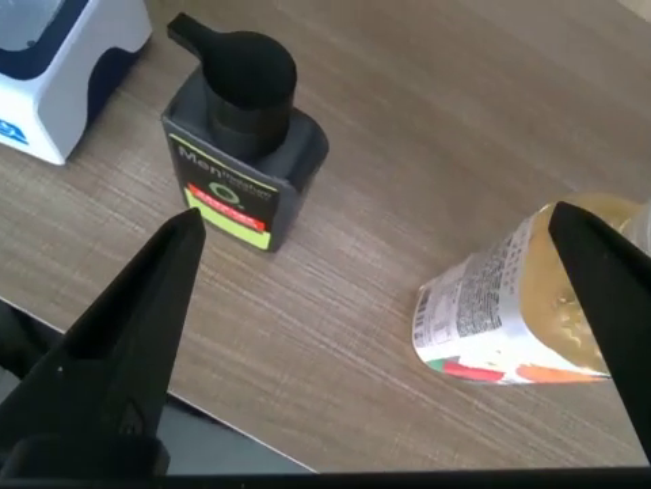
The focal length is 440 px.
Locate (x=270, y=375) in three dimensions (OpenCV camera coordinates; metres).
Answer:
(-0.031, 0.073, 0.248)

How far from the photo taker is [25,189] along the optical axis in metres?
0.249

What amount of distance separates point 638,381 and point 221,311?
208 mm

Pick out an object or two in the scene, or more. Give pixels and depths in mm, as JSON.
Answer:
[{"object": "yellow bottle", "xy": [520, 306], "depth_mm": 151}, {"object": "pump bottle", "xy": [238, 150], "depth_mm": 166}]

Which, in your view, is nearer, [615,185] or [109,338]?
[109,338]

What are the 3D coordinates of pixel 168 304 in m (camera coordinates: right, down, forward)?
(-0.033, 0.013, 0.094)

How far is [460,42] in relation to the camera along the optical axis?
345 millimetres

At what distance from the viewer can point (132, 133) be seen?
0.884 ft

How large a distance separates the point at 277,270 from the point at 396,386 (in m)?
0.099

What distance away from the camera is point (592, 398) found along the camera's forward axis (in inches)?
11.17

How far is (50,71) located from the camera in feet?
0.688

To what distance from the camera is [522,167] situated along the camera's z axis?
32.4cm

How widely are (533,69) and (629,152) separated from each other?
105 mm

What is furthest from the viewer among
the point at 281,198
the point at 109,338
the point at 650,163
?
the point at 650,163

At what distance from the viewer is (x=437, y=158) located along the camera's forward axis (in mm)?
311

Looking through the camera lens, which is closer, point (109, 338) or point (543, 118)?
point (109, 338)

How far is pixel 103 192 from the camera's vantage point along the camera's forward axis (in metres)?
0.257
